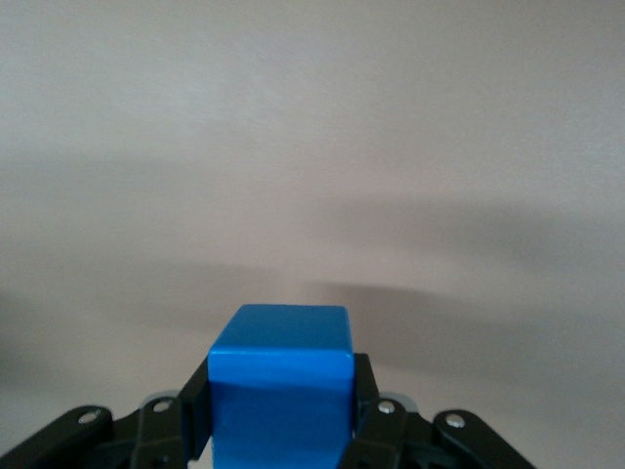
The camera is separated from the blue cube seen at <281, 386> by 5.0 in.
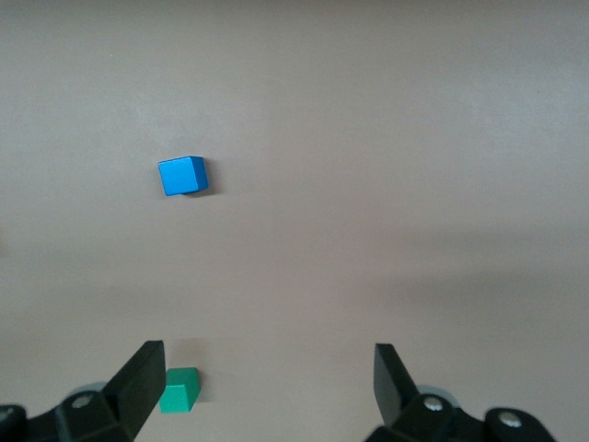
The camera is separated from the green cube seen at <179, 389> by 21.9 in.
